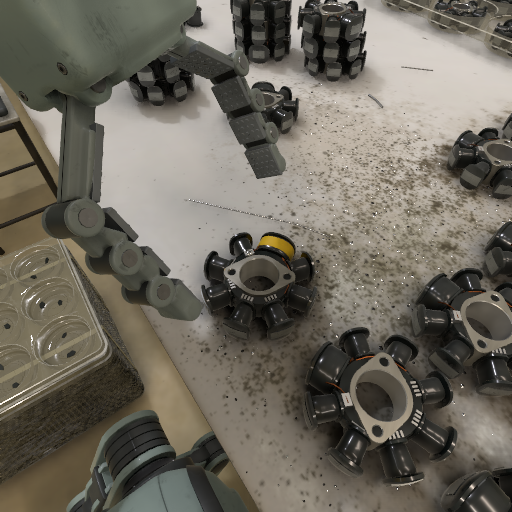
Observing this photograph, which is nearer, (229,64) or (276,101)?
(229,64)

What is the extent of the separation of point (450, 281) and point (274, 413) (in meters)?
0.157

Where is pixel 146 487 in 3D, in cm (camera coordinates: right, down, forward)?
(-13.8, 29.1, 43.0)

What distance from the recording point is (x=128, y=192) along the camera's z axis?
13.50 inches

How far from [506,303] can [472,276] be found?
0.028 metres

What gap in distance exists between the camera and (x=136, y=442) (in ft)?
1.612

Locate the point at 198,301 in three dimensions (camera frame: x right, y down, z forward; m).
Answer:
(-0.030, 0.024, 0.180)

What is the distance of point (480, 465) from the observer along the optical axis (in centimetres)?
20.0

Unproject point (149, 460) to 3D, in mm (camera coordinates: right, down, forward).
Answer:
(-149, 286, 478)

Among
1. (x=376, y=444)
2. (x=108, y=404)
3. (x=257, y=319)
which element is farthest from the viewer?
(x=108, y=404)

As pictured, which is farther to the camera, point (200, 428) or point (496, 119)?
point (200, 428)

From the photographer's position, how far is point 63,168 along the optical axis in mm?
136

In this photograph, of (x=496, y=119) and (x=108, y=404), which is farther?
(x=108, y=404)

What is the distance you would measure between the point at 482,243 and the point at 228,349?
24.2 cm

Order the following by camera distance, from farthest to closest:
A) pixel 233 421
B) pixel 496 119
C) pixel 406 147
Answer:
pixel 496 119 → pixel 406 147 → pixel 233 421

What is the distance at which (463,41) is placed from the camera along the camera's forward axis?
22.48 inches

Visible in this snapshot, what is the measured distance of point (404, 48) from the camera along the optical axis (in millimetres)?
553

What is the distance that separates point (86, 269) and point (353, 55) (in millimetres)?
1099

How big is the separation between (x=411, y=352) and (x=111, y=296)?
43.22 inches

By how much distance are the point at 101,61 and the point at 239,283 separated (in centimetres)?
15.9

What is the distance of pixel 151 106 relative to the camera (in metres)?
0.443

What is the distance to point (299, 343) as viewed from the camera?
0.246m

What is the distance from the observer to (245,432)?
0.211 m
